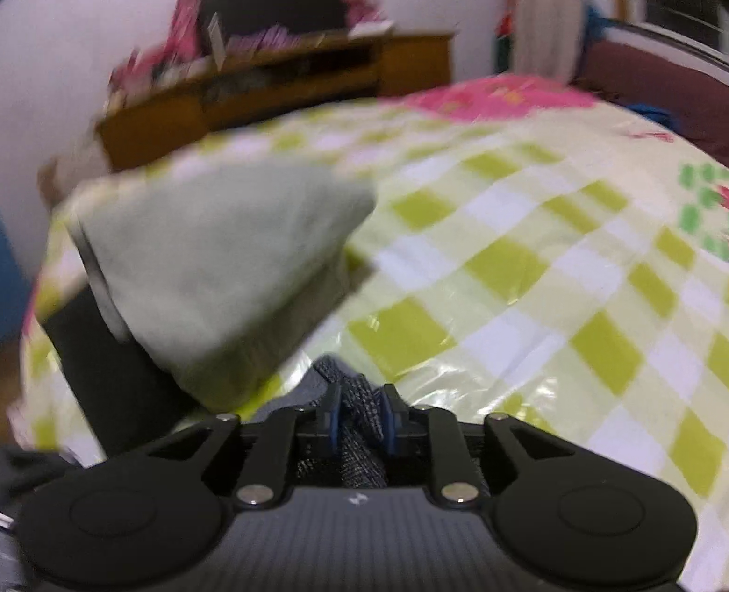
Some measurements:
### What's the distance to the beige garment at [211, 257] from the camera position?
about 200mm

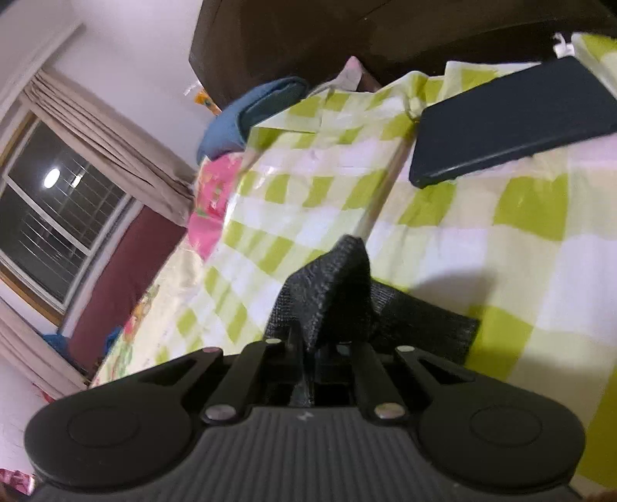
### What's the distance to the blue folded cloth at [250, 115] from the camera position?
about 530mm

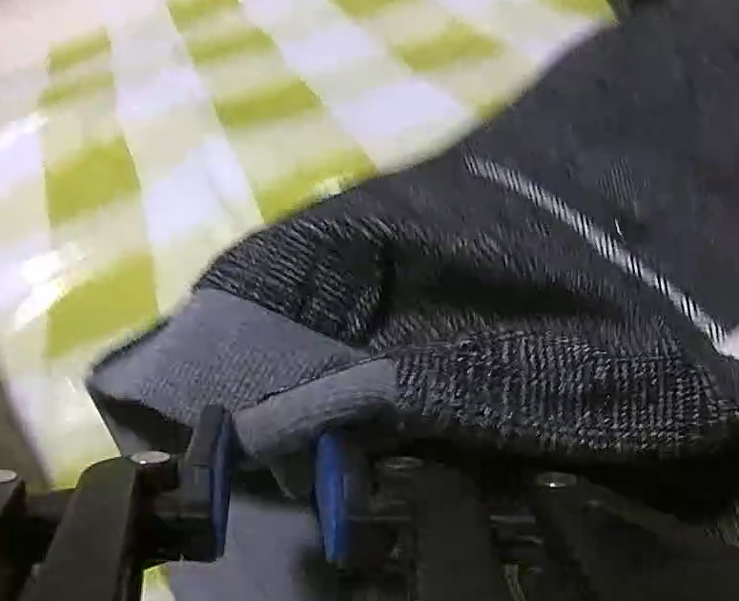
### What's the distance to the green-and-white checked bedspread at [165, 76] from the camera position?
about 439mm

